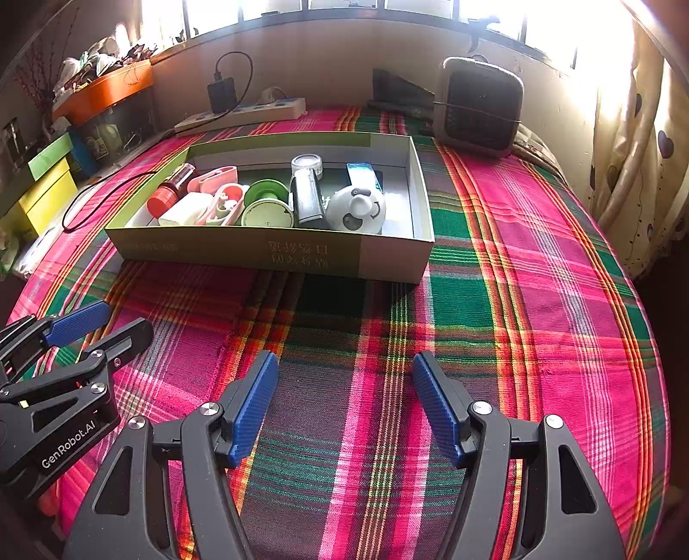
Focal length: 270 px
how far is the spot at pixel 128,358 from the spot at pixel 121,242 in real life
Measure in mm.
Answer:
111 millimeters
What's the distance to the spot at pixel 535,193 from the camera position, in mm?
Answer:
240 millimeters
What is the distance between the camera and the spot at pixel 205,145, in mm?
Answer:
229 millimeters
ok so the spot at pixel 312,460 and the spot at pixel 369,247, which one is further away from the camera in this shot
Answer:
the spot at pixel 369,247
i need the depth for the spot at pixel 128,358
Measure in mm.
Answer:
99 millimeters
